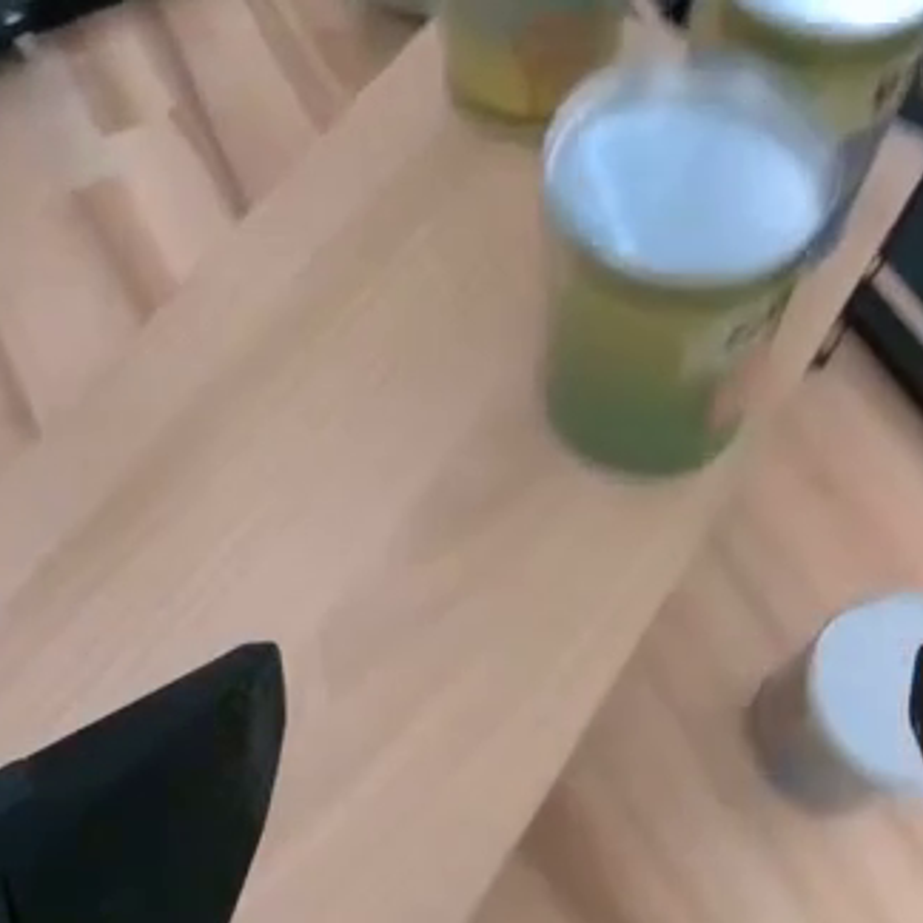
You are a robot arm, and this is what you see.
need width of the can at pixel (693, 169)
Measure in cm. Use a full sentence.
The true width of the can at pixel (693, 169) is 5.6 centimetres.

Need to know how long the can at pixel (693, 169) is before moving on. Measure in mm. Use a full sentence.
Along its longest axis, the can at pixel (693, 169) measures 112 millimetres.

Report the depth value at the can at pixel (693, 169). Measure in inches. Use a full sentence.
The range from the camera to the can at pixel (693, 169) is 8.3 inches.

